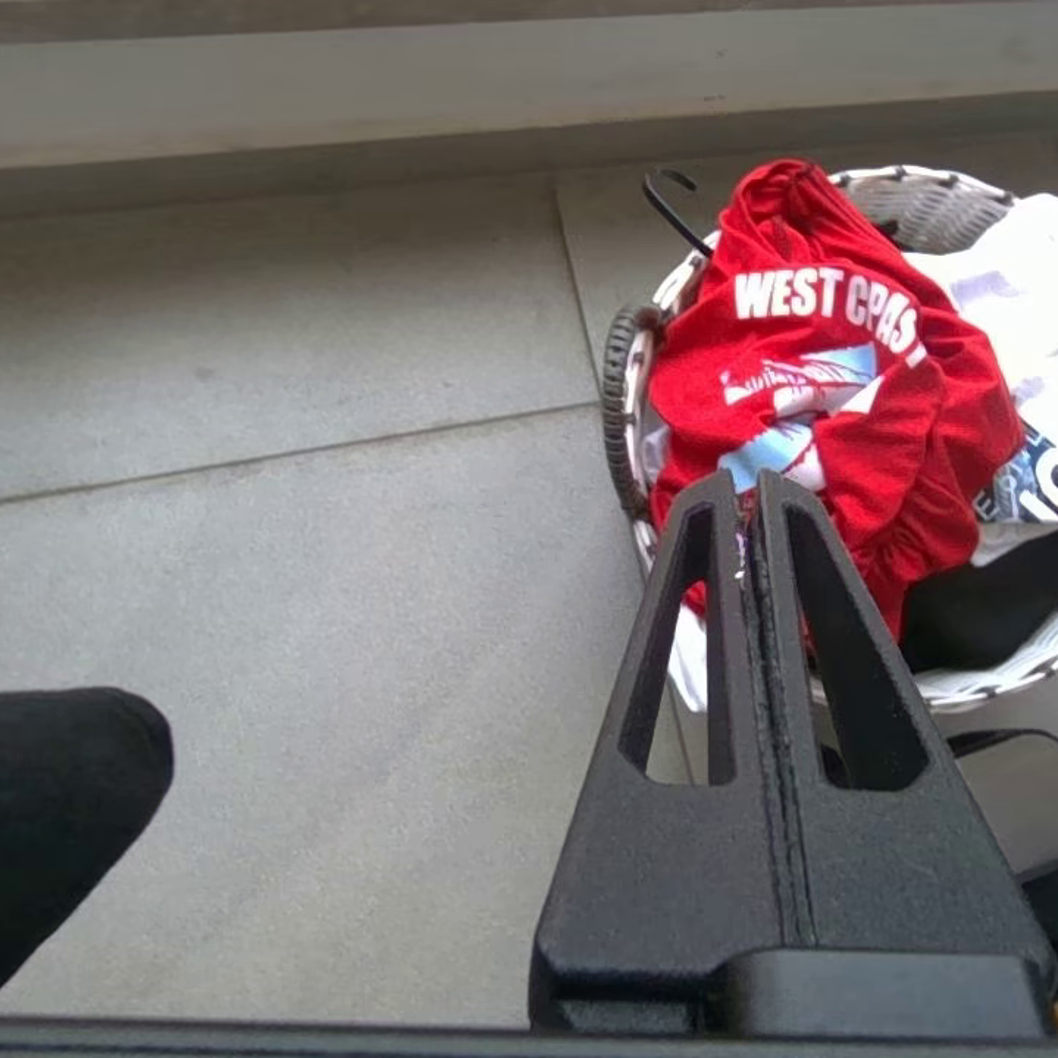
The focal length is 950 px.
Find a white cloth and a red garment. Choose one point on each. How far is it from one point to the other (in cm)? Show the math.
White cloth: at (1051, 281), depth ≈ 61.8 cm
Red garment: at (823, 369), depth ≈ 51.1 cm
Offset in the image plane ≈ 18.7 cm
Depth offset = 61.8 − 51.1 = 10.7 cm
Total distance = √(offset in the image plane² + depth offset²) = √(18.7² + 10.7²) = 21.5 cm
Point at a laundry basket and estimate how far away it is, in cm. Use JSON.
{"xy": [933, 207], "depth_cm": 65.1}
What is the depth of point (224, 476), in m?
0.82
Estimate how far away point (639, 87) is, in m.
0.81
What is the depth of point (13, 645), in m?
0.76
